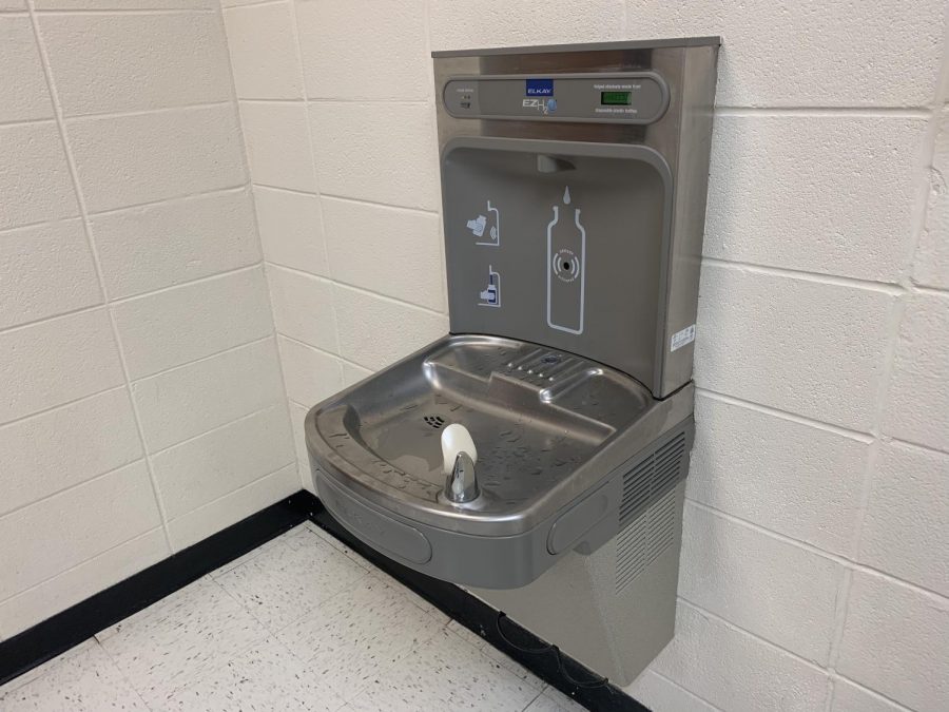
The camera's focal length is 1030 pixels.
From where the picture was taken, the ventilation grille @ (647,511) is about 5.2ft away.
